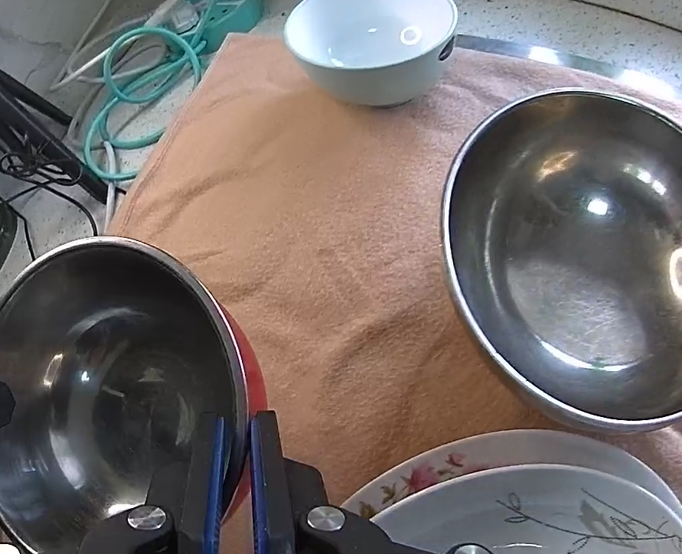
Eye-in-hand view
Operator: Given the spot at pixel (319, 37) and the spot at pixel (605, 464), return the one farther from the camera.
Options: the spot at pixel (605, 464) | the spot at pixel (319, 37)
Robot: the spot at pixel (319, 37)
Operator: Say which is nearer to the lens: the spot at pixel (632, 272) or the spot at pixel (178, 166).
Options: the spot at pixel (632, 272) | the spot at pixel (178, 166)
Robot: the spot at pixel (632, 272)
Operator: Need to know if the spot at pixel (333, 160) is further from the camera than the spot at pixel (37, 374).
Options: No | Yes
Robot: Yes
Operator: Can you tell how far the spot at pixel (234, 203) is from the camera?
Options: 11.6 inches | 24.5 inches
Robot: 11.6 inches
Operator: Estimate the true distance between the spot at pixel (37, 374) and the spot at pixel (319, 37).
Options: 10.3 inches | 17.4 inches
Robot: 10.3 inches
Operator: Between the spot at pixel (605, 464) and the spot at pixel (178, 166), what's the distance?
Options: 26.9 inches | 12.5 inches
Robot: 12.5 inches
